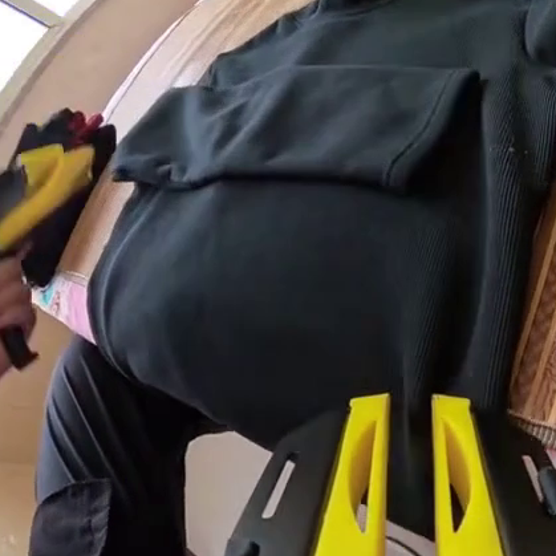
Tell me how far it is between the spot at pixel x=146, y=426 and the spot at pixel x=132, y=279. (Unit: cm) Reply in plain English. That's roughly 22.2 centimeters.
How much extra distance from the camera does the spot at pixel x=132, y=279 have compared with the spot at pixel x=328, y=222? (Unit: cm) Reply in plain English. Roughly 14.6 centimeters.
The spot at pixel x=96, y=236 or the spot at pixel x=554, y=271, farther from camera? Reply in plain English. The spot at pixel x=96, y=236 is further.
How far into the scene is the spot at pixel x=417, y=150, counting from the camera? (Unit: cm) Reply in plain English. It's 22.8 centimeters away.
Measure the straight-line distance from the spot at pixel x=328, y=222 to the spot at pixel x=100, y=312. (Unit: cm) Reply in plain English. Around 32.1 centimeters, point to point.
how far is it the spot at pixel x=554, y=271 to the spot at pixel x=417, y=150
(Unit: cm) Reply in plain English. About 11.3 centimeters.
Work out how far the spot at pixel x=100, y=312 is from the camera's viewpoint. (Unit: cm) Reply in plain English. I'd estimate 44.8 centimeters.
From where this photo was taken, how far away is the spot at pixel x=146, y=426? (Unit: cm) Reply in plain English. Around 49.8 centimeters.
